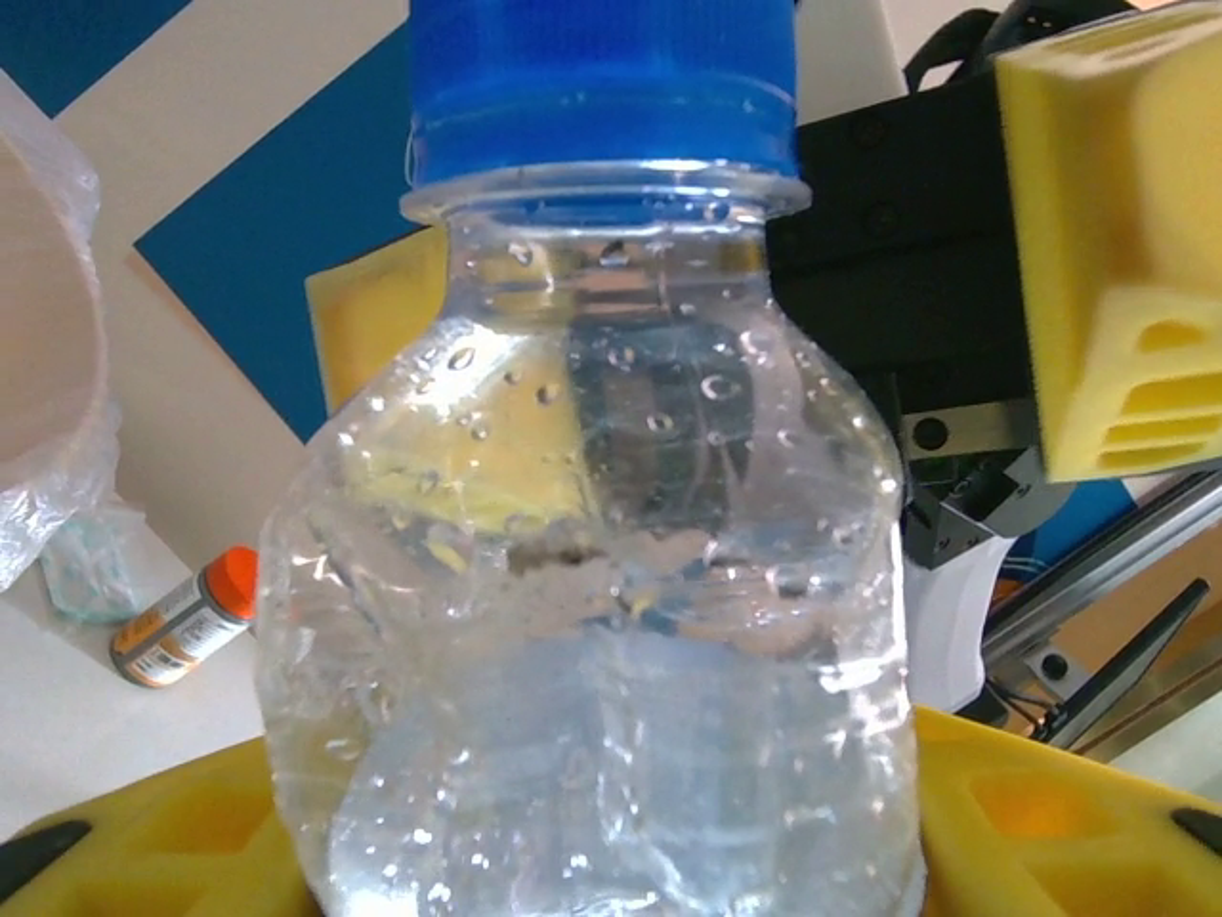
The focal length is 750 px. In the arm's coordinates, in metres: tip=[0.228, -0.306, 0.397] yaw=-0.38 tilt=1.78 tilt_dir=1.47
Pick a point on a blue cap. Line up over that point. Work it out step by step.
Blue cap: at (602, 86)
Spot straight below the gripper: below the picture
Error right in the picture ≈ -0.053 m
Error up in the picture ≈ -0.028 m, after correcting for the viewing angle (in raw pixels, the point is above the landing spot)
Picture right, in the arm's axes = (cos(yaw), sin(yaw)) = (cos(-0.38), sin(-0.38)) = (0.929, -0.371)
Picture up, in the arm's axes = (-sin(yaw), cos(yaw)) = (0.371, 0.929)
Move = error right × picture right + error up × picture up = -0.053 × (0.929, -0.371) + (-0.028) × (0.371, 0.929) = (-0.060, -0.006) m
Target = tip + move = (0.228, -0.306) + (-0.060, -0.006) = (0.168, -0.312) m
Distance to move = √((-0.060)² + (-0.006)²) = 0.060 m
Lined up already (within 0.02 m)? 0.060 ≥ 0.02, so no
